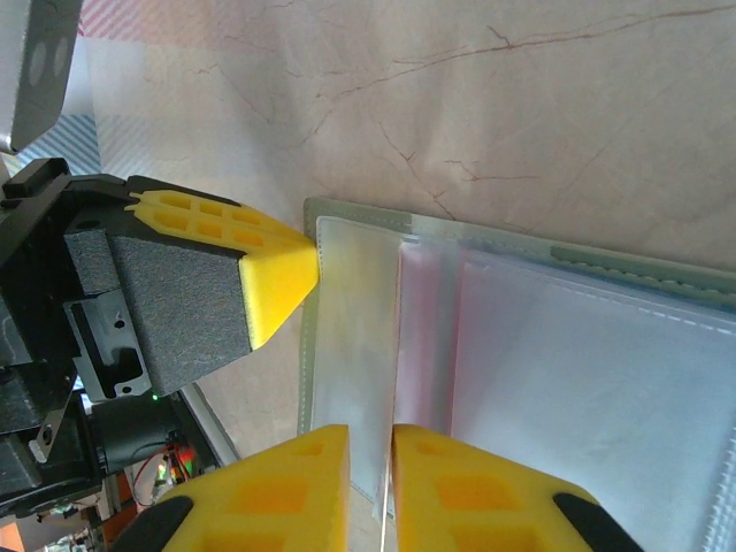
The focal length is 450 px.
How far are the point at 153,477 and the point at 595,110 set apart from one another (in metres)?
0.482

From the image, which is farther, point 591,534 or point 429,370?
point 429,370

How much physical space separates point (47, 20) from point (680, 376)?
158 millimetres

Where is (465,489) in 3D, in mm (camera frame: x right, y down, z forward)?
(16, 33, 69)

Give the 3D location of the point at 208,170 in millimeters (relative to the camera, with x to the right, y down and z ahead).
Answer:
(-86, -60, 252)

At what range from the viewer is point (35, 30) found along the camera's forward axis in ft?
0.335

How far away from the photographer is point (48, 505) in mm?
340

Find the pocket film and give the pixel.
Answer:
[575,367]

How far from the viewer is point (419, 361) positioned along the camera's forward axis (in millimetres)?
136

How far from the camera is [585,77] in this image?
8.6 cm

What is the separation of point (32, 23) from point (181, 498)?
4.20 inches

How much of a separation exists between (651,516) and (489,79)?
0.099m

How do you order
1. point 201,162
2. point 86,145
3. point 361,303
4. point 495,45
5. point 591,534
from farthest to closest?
point 86,145, point 201,162, point 361,303, point 495,45, point 591,534

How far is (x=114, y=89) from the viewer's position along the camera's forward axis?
405 mm

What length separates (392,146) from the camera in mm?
131

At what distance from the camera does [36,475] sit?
0.397 feet

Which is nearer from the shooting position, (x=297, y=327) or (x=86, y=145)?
(x=297, y=327)

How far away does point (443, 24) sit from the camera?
0.109m
